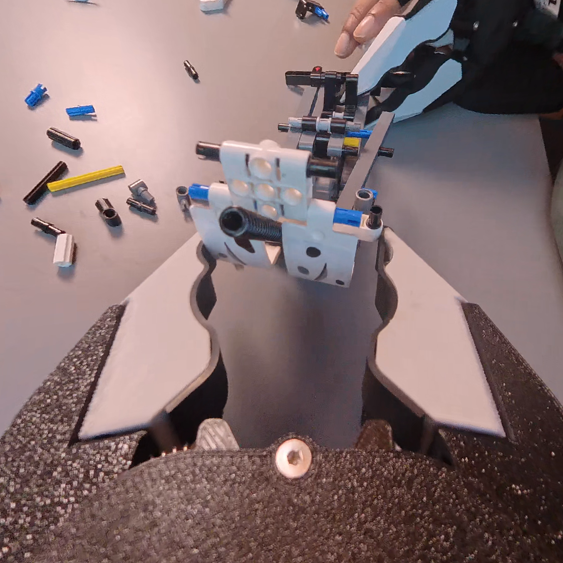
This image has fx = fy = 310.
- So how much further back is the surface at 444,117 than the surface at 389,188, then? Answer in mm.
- ~46 mm
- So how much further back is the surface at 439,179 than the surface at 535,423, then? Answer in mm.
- ~183 mm
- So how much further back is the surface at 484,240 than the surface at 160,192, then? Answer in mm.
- ~31 mm
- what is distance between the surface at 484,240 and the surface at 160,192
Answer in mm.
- ~236 mm
